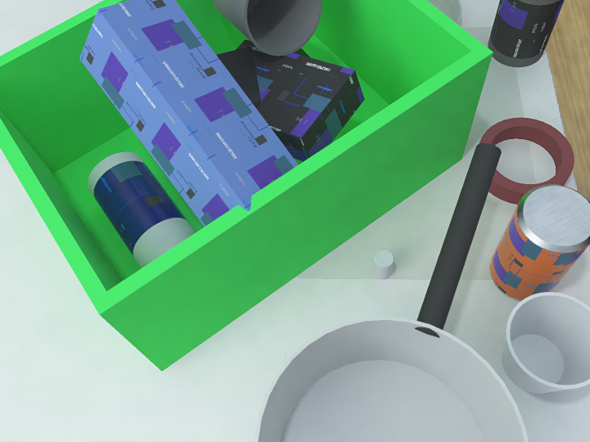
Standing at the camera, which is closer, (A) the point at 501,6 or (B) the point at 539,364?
(B) the point at 539,364

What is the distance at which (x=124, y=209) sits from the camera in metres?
0.61

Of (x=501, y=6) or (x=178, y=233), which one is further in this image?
(x=501, y=6)

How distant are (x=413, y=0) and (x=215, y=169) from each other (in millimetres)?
261

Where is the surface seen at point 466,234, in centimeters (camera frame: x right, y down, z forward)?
(14.2, 1.1, 49.9)

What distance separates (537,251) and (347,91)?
0.23 m

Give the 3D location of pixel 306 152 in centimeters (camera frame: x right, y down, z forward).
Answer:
(1.1, -6.4, 56.4)

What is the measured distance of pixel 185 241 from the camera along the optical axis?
18.49 inches

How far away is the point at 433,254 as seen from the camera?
632mm

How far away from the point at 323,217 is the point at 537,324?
225 millimetres

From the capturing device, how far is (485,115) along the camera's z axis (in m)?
0.71

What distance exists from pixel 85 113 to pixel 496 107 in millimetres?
478

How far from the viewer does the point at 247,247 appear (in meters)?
0.52

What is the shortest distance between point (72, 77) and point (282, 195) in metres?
0.30

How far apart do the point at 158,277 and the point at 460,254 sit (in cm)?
24.4

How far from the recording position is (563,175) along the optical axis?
0.64m

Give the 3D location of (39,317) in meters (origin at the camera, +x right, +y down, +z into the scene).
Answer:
(-0.271, 0.102, 0.635)

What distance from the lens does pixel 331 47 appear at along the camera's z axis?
30.25 inches

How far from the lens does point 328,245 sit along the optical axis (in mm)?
624

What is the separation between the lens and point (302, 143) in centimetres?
55.4
